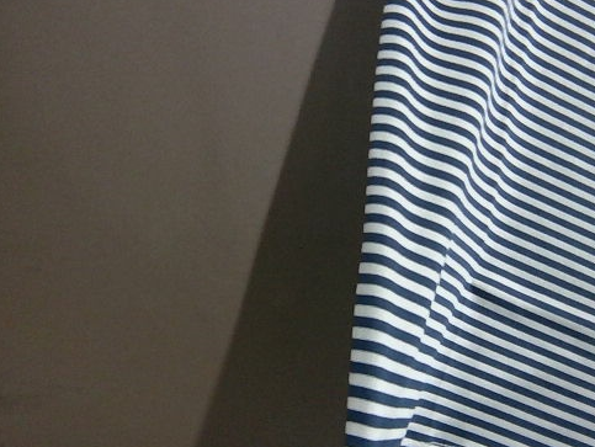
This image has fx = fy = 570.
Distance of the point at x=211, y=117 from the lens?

225 mm

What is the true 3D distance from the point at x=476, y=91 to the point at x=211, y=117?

104 mm

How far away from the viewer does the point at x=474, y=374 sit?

223 mm

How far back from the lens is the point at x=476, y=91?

221 mm

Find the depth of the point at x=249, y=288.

224 mm

